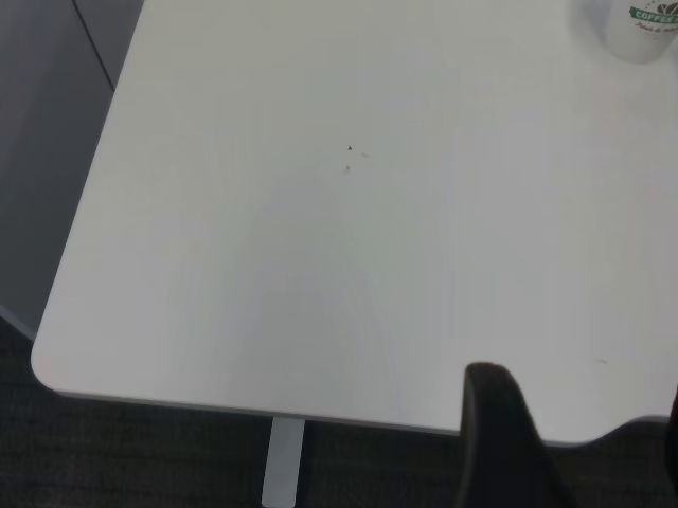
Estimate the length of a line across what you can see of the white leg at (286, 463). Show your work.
Real size ≈ 6.2 cm
Edges: (267, 461), (299, 465)
Apparent size = √((299 − 267)² + (465 − 461)²) = 32 px
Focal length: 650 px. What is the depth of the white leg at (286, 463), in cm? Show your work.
Distance = focal length × real size ÷ apparent size = 650 × 6.2 ÷ 32 = 125.9 cm
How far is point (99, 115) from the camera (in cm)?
111.9
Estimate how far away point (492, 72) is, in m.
0.60
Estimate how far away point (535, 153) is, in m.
0.56
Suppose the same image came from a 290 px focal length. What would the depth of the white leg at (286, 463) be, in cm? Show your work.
Distance = focal length × real size ÷ apparent size = 290 × 6.2 ÷ 32 = 56.2 cm
